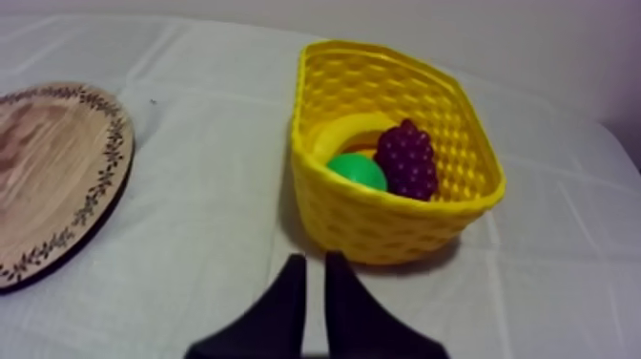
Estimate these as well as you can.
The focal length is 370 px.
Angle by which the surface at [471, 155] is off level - 77°
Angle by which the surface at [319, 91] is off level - 69°
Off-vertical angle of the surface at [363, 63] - 1°
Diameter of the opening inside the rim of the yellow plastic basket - 8.6 inches
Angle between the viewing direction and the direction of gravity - 44°
